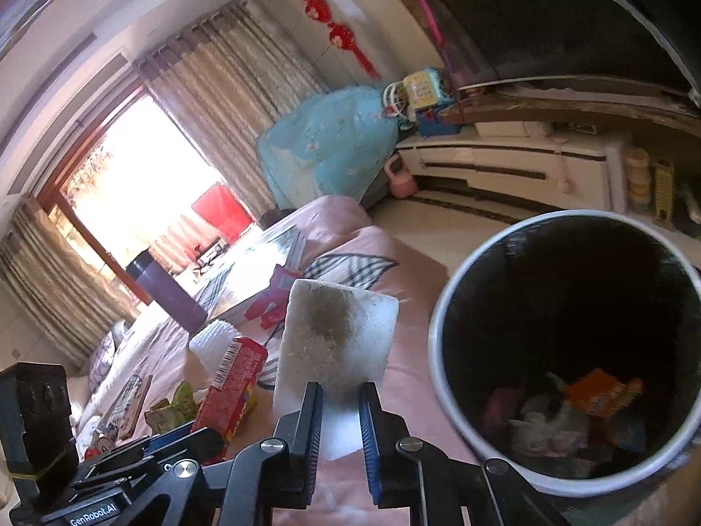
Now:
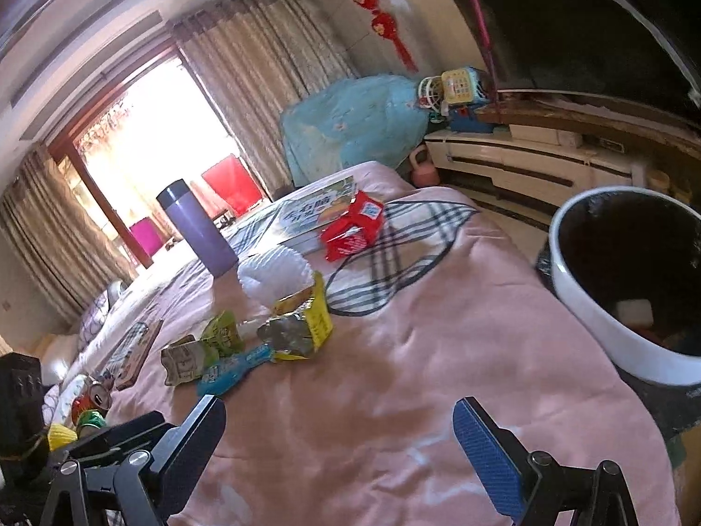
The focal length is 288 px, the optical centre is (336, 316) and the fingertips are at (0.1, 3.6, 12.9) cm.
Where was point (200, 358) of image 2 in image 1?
[172, 421]
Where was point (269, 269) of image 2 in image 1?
[209, 346]
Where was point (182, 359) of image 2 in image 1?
[159, 421]
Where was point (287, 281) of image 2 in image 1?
[222, 358]
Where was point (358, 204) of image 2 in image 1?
[277, 277]
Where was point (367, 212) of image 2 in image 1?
[283, 286]
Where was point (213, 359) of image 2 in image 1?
[180, 422]
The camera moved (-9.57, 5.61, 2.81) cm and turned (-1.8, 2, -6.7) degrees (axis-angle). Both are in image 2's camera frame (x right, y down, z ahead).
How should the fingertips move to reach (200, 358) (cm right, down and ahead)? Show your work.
In image 1: (172, 421)
Lens distortion: too large to triangulate
Depth ≈ 28.7 cm
Right of the camera ≈ -14.9 cm
Down from the camera ≈ 4.7 cm
Offset = (right, down, depth) − fingertips = (-14.9, 4.7, 28.7) − (0.1, 3.6, 12.9) = (-15.0, 1.1, 15.8) cm
Is that point where the fingertips would close? no
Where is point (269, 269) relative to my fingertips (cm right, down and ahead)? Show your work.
In image 1: (209, 346)
Lens distortion: too large to triangulate
Depth ≈ 27.8 cm
Right of the camera ≈ -6.7 cm
Down from the camera ≈ -4.7 cm
Offset = (right, down, depth) − fingertips = (-6.7, -4.7, 27.8) − (0.1, 3.6, 12.9) = (-6.8, -8.3, 14.9) cm
Is that point where the fingertips would close? no
